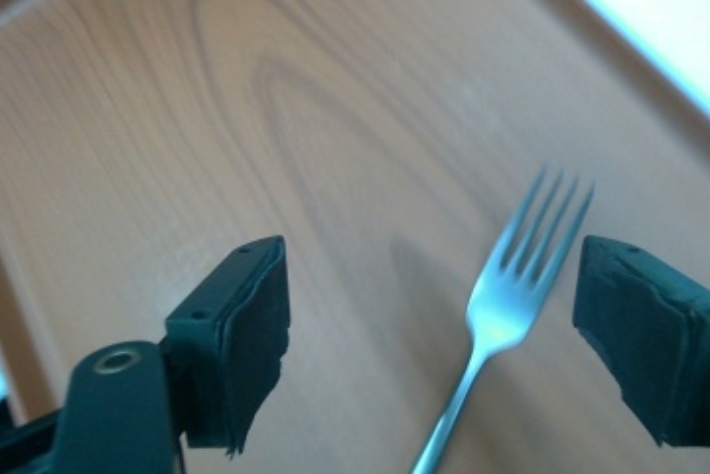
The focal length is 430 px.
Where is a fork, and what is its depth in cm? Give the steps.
Location: (515, 281)
Opposite edges: (467, 311), (522, 339)
Size in pixels = sqrt((522 - 467)^2 + (339 - 311)^2) = 62 px
Physical size ≈ 2.1 cm
Distance from the camera = focal length * physical size / size in pixels = 430 * 2.1 / 62 = 14.6 cm
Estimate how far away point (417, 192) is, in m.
0.171
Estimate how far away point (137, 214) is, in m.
0.183
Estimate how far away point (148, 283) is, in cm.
17.4
